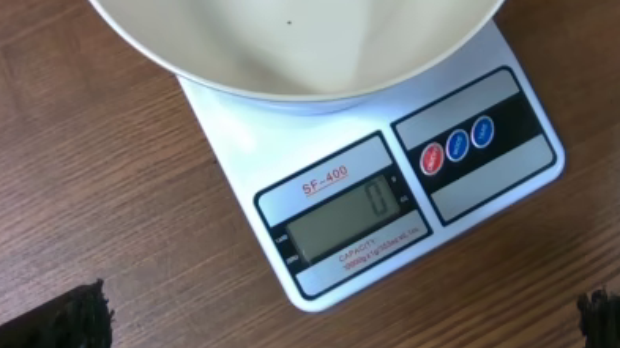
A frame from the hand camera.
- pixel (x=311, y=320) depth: 25.6 cm.
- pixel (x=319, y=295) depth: 24.0 cm.
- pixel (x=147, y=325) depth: 25.8 cm.
